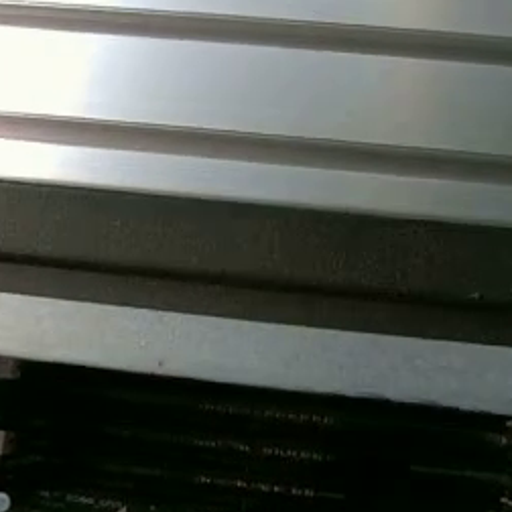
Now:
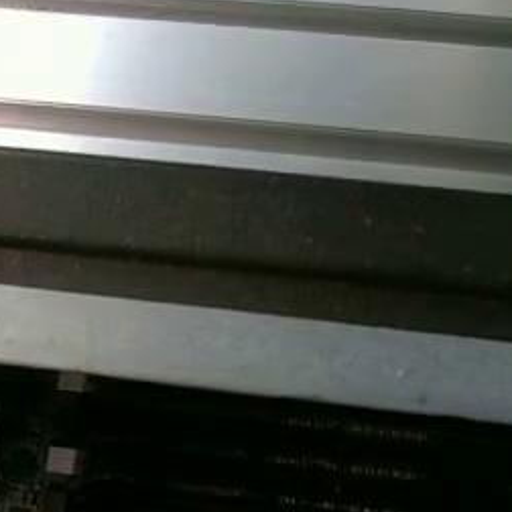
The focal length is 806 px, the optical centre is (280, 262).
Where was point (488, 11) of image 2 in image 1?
[403, 23]
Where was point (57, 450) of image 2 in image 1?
out of view
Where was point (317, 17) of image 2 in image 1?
[245, 30]
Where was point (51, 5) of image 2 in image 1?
out of view
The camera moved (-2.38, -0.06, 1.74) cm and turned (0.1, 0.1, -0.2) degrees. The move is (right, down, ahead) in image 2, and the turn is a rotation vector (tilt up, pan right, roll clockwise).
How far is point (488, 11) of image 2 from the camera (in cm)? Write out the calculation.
Match in image 1: (403, 23)
Lens distortion: small
Corrected for the turn = (403, 23) rotated by (-0.1, -0.1, 0.2) degrees = (402, 25)
Disparity in x = 402 - 488 = -86 px
Pixels from centre = 402 - 280 = 122 px
Depth = (focal length * move right - pixels from centre * move ahead) / disparity = (806 * (-2.38) - 122 * 1.74) / (-86) = (-1918.28 - 212.28) / (-86) = -2130.56 / (-86) = 24.8 cm
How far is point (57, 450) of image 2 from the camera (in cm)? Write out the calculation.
Match in image 1: out of view, so can't triangulate
Depth ~ 19.7 cm
